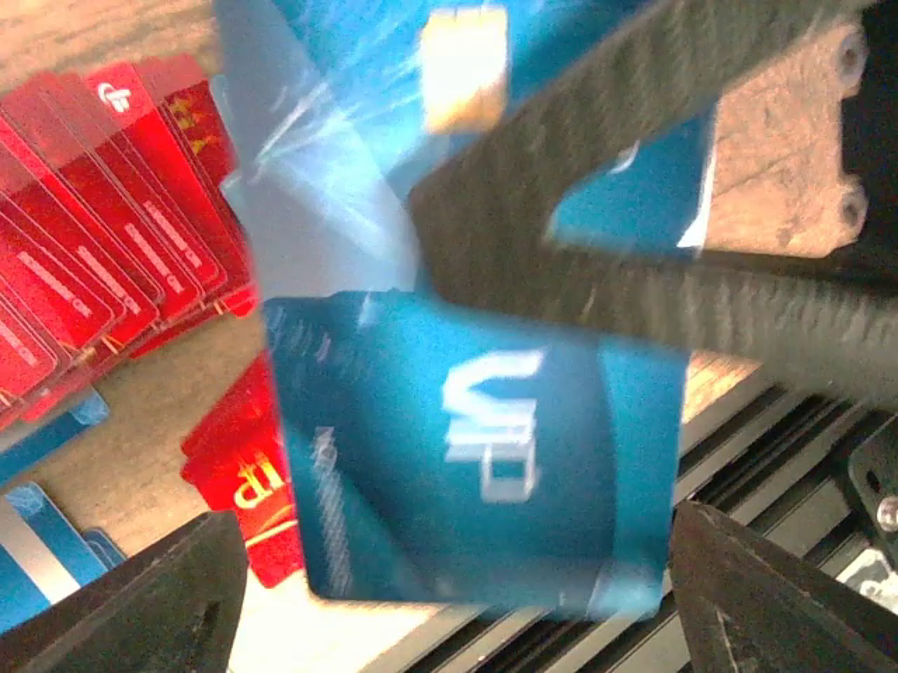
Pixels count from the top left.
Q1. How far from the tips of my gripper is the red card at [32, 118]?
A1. 19.1 cm

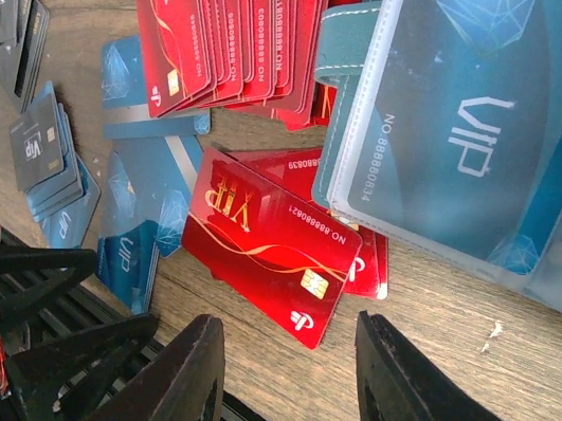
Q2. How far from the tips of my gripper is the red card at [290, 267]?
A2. 7.2 cm

